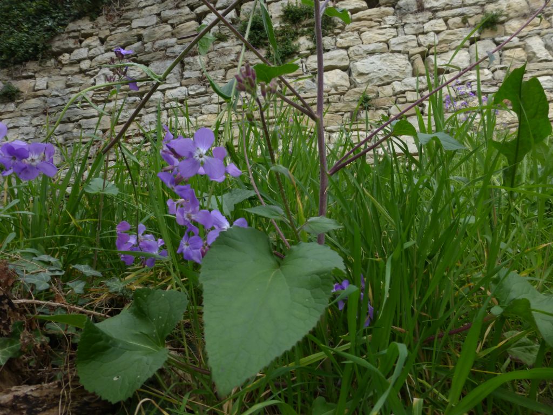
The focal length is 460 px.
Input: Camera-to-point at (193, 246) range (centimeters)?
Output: 33.0
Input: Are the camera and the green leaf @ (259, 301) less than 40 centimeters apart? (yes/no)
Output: Yes
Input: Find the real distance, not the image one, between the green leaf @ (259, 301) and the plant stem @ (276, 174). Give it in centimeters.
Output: 10.3
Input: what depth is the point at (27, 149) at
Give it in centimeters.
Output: 35.4
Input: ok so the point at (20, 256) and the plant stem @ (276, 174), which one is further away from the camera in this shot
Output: point at (20, 256)
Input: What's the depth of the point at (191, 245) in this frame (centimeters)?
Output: 33.0
